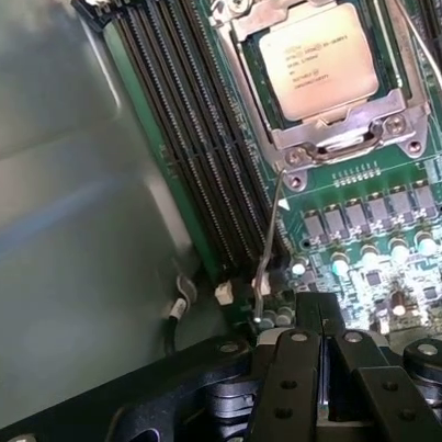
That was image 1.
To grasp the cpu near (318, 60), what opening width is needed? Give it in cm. 4.3
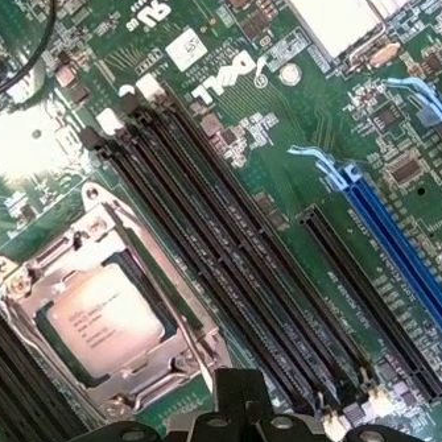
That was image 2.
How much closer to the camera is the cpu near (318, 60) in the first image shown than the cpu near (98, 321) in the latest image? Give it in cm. 4.4
